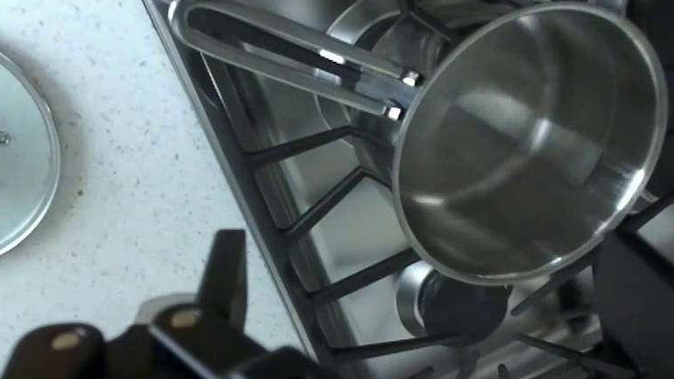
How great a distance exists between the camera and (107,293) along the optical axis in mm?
494

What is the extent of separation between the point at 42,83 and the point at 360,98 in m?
0.21

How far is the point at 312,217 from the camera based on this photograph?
1.542ft

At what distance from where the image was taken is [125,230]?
18.77 inches

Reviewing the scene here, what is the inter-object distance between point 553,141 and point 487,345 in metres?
0.21

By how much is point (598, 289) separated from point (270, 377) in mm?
103

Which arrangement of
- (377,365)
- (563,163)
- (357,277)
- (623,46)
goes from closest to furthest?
(623,46)
(563,163)
(357,277)
(377,365)

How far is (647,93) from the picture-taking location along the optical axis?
39.6cm

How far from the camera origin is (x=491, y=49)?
0.45 meters

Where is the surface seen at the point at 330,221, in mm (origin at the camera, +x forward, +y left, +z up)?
(508, 5, -25)

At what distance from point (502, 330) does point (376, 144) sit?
22.8cm

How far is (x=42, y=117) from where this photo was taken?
1.355ft

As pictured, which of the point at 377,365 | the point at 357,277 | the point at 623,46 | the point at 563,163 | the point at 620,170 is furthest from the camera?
the point at 377,365

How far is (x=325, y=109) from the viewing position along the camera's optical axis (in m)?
0.51

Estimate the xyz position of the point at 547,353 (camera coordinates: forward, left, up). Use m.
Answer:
(0.606, -0.191, -0.150)

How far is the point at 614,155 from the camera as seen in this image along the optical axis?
440mm

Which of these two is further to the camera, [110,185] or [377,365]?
[377,365]

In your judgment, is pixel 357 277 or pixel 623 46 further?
pixel 357 277

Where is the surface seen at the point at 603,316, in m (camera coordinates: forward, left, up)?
(0.162, -0.064, -0.031)

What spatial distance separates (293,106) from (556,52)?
19.2 centimetres

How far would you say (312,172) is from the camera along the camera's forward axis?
0.49 meters

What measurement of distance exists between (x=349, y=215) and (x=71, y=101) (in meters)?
0.22

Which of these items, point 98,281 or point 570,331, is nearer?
point 98,281
